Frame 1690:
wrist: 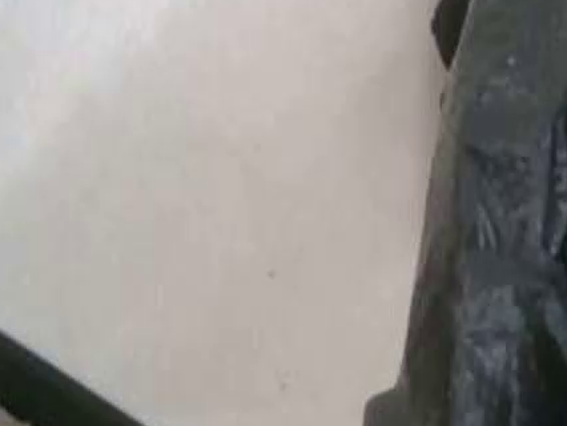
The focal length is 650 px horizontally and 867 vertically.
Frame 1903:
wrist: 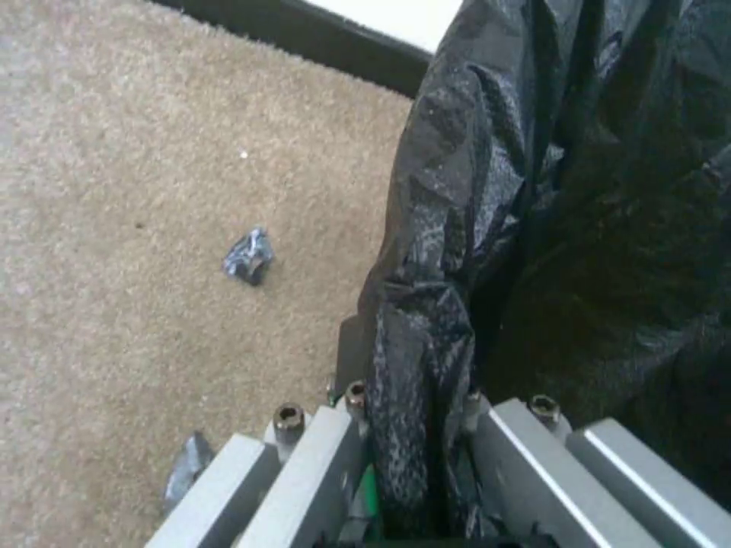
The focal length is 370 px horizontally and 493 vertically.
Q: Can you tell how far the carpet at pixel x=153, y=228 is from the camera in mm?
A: 339
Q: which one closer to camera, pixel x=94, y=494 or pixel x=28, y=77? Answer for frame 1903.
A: pixel x=94, y=494
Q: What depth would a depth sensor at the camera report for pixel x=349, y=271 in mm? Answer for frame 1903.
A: 385
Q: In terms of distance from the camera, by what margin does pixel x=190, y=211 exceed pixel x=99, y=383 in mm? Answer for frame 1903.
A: 58
